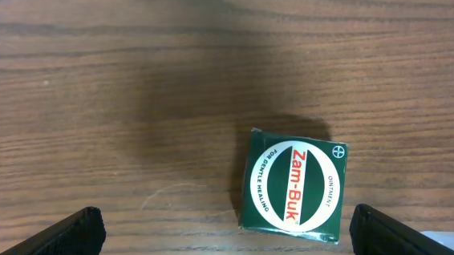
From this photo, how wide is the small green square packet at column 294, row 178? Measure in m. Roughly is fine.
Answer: approx. 0.06 m
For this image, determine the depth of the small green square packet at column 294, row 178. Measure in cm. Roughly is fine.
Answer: approx. 16 cm
